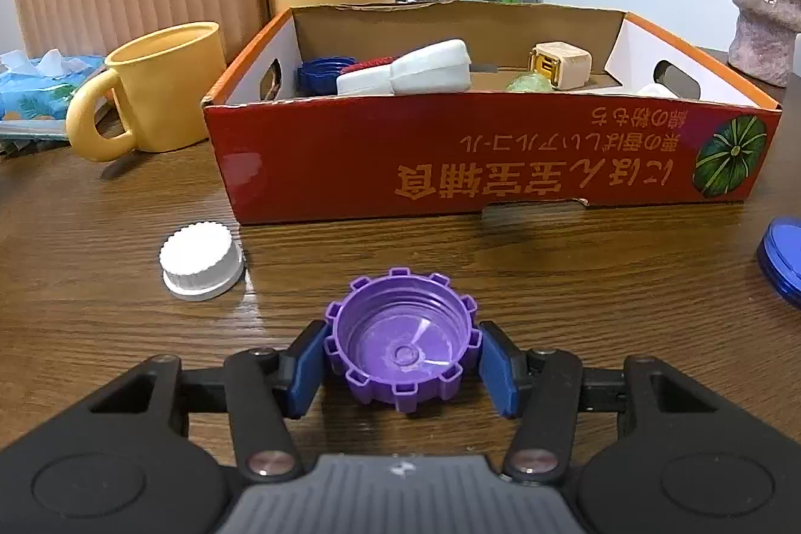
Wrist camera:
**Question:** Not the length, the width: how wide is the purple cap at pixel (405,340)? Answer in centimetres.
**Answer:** 4.8 centimetres.

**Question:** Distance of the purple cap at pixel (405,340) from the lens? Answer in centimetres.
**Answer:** 15.3 centimetres.

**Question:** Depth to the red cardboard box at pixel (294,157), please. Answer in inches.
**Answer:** 8.0 inches.

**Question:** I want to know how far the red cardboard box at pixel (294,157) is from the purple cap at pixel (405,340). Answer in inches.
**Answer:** 4.0 inches.

